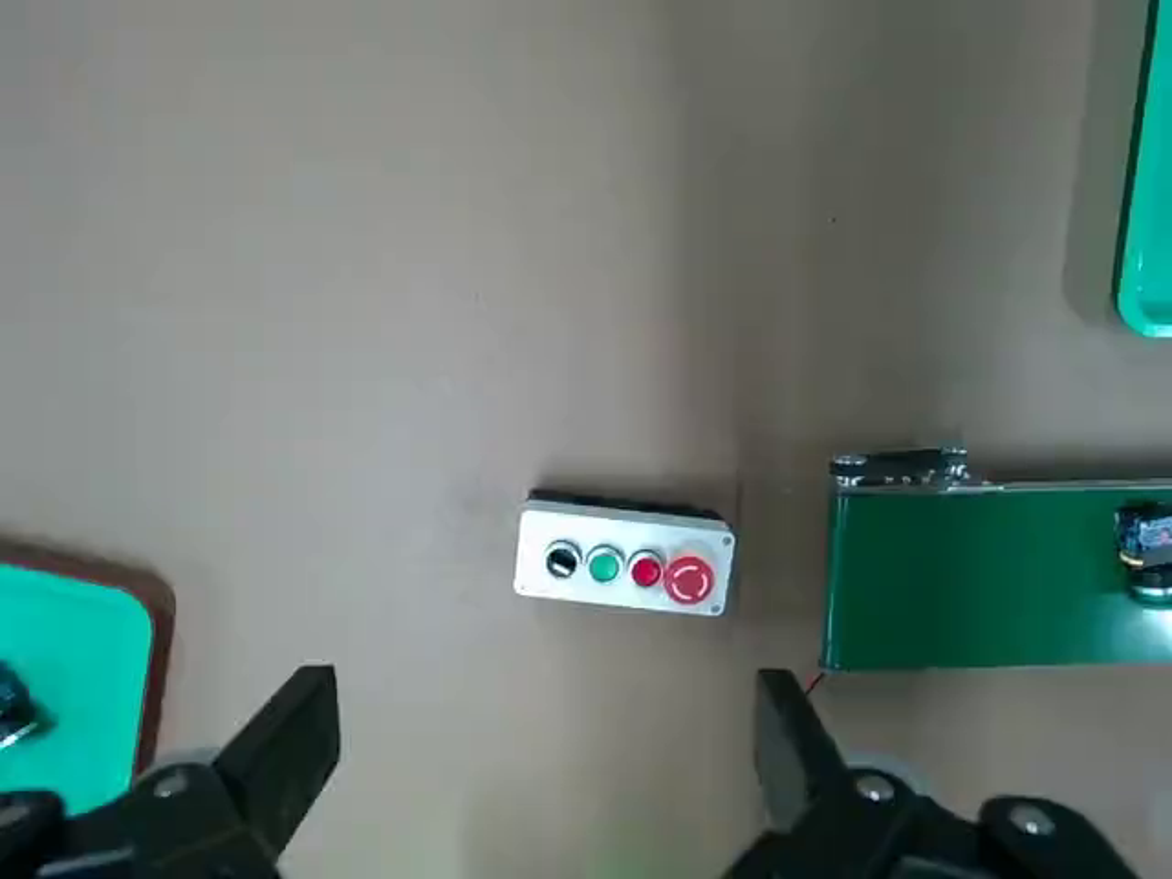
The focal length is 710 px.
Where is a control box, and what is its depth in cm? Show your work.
Location: (592, 550)
Edges: (519, 542), (730, 565)
Apparent size = √((730 − 519)² + (565 − 542)²) = 212 px
Physical size ≈ 16.8 cm
Distance = focal length × physical size / apparent size = 710 × 16.8 / 212 = 56.3 cm
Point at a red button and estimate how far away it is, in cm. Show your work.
Location: (689, 577)
Edges: (665, 580), (713, 580)
Apparent size = 713 − 665 = 48 px
Physical size ≈ 3.7 cm
Distance = focal length × physical size / apparent size = 710 × 3.7 / 48 = 54.7 cm
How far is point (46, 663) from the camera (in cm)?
63.2
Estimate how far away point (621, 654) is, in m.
0.650
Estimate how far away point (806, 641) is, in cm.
64.9
